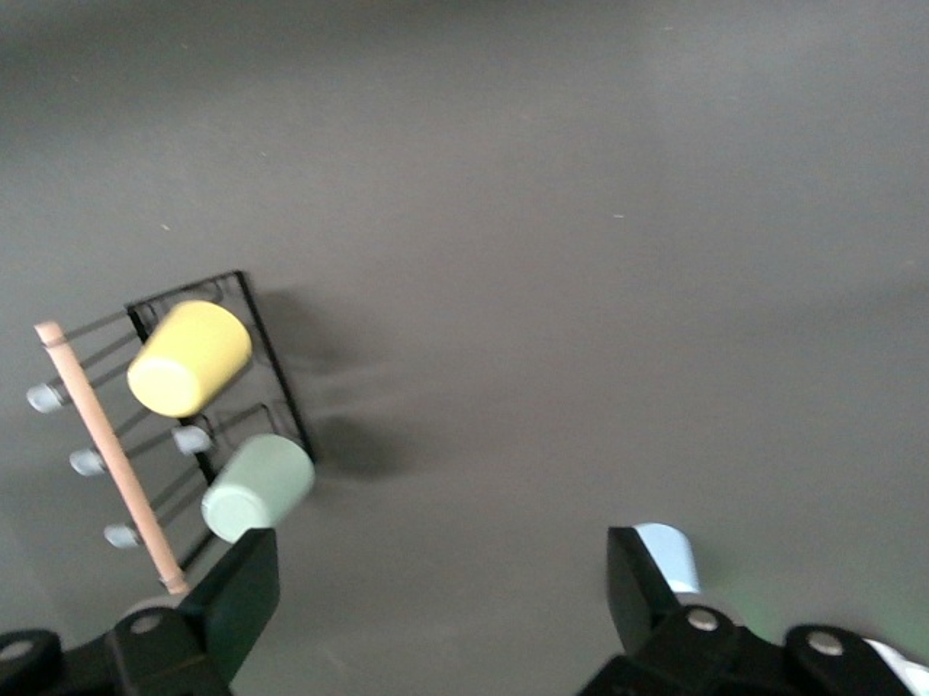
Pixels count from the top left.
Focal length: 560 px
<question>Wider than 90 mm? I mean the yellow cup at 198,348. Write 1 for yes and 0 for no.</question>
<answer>0</answer>
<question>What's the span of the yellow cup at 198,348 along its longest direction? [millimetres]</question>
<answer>My estimate is 114 mm.</answer>
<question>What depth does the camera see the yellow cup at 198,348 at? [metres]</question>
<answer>It's roughly 0.466 m from the lens.</answer>
